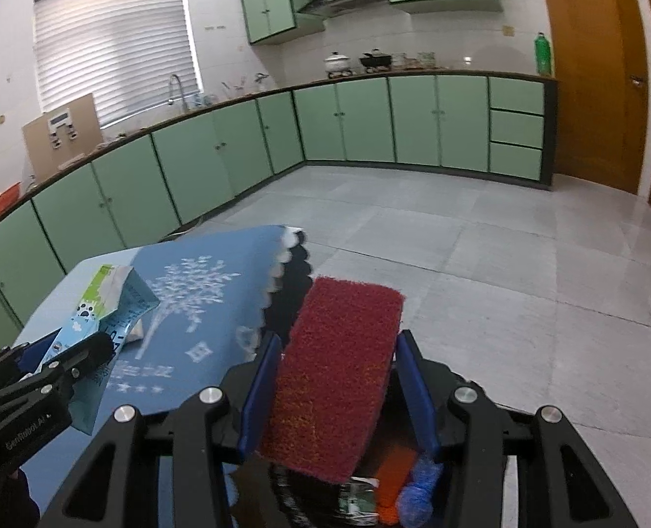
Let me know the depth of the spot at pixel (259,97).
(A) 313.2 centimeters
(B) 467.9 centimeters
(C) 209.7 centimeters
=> C
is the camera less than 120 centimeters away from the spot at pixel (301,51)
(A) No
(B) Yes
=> A
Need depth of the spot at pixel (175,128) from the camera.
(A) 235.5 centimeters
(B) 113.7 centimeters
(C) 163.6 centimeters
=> C
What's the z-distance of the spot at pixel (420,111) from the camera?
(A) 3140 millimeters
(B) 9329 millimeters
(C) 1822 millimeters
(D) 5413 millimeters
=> C
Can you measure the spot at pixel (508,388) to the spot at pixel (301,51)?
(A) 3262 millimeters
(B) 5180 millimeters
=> A
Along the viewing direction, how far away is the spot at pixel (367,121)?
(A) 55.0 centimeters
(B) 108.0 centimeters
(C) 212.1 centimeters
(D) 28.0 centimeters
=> C
